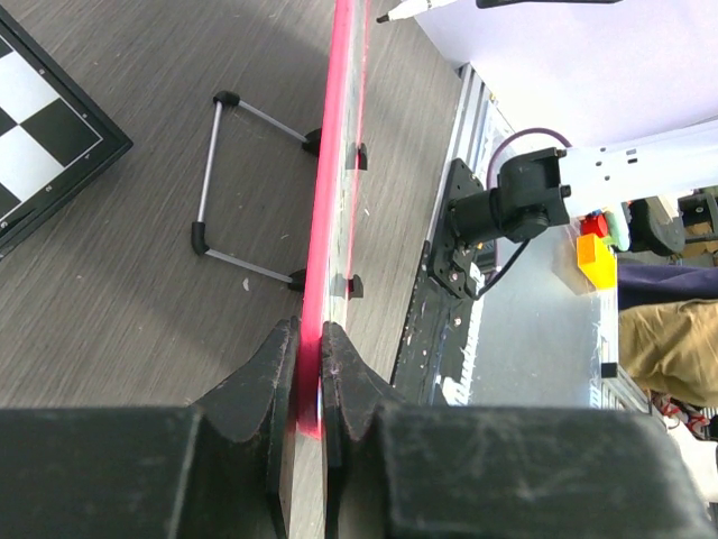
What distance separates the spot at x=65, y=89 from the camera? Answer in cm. 30.5 centimeters
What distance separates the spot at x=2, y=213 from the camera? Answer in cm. 26.4 centimeters
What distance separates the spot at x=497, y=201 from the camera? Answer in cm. 59.2 centimeters
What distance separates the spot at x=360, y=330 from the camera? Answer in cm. 48.7 centimeters
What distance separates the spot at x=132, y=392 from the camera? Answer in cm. 31.2 centimeters
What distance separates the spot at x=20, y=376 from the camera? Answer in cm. 26.6 centimeters
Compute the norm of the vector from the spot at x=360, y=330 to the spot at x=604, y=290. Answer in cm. 73.8 centimeters
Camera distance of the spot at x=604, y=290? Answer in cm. 103.3 centimeters
